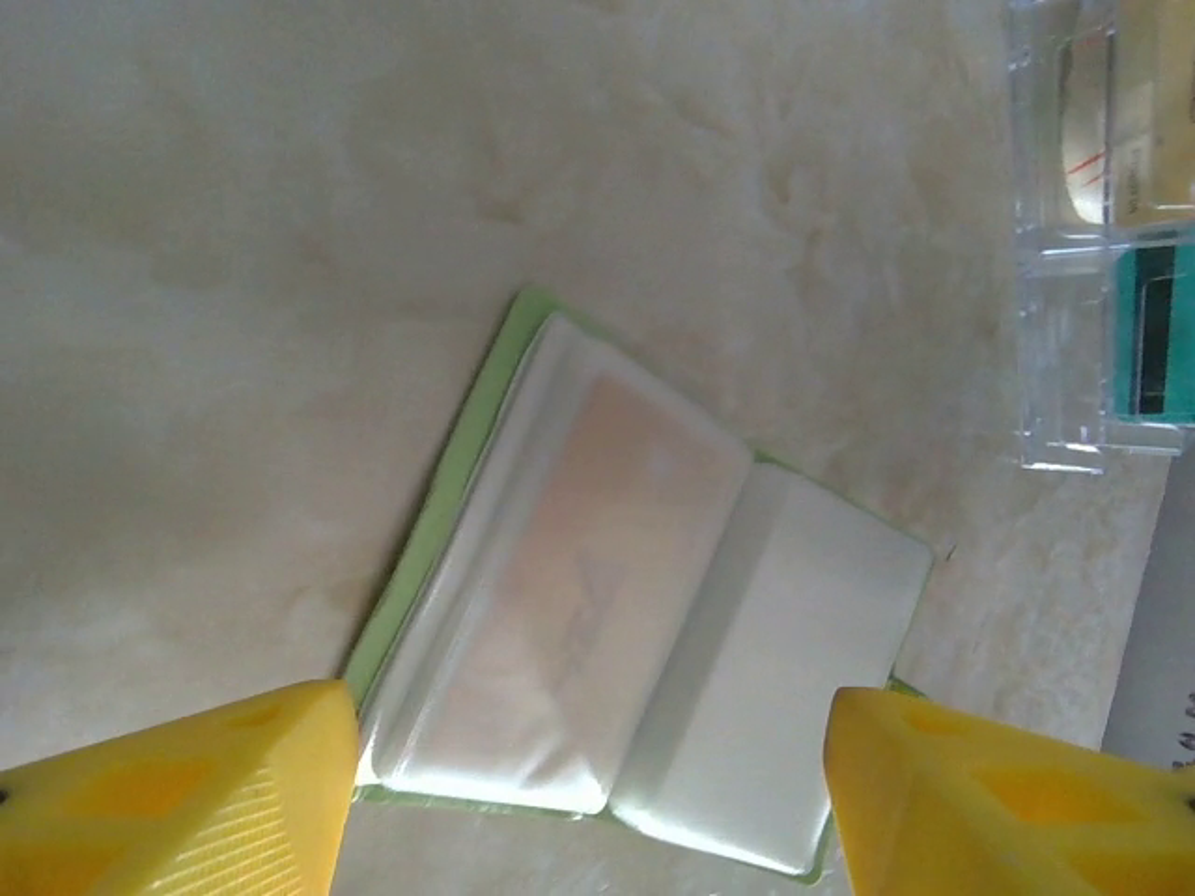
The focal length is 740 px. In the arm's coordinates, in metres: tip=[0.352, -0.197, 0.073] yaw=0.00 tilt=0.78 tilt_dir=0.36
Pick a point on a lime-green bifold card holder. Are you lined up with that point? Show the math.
Lime-green bifold card holder: at (628, 611)
Spot straight below the gripper: (378, 591)
Offset right in the image: about 0.061 m
Offset up in the image: about -0.020 m
Image right, in the arm's axes = (cos(yaw), sin(yaw)) = (cos(0.00), sin(0.00)) = (1.000, 0.000)
Image up, in the arm's axes = (-sin(yaw), cos(yaw)) = (0.000, 1.000)
Move = offset right * image right + offset up * image up = 0.061 * (1.000, 0.000) + (-0.020) * (0.000, 1.000) = (0.061, -0.020) m
Target = tip + move = (0.352, -0.197) + (0.061, -0.020) = (0.413, -0.217) m
Distance to move = sqrt(0.061^2 + (-0.020)^2) = 0.064 m
Lined up (within 0.02 m)? 0.064 >= 0.02, so no
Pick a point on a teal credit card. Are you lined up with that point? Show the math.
Teal credit card: at (1154, 279)
Spot straight below the gripper: (378, 591)
Offset right in the image: about 0.318 m
Offset up in the image: about 0.064 m
Image right, in the arm's axes = (cos(yaw), sin(yaw)) = (cos(0.00), sin(0.00)) = (1.000, 0.000)
Image up, in the arm's axes = (-sin(yaw), cos(yaw)) = (0.000, 1.000)
Move = offset right * image right + offset up * image up = 0.318 * (1.000, 0.000) + 0.064 * (0.000, 1.000) = (0.318, 0.064) m
Target = tip + move = (0.352, -0.197) + (0.318, 0.064) = (0.670, -0.133) m
Distance to move = sqrt(0.318^2 + 0.064^2) = 0.324 m
Lined up (within 0.02 m)? 0.324 >= 0.02, so no
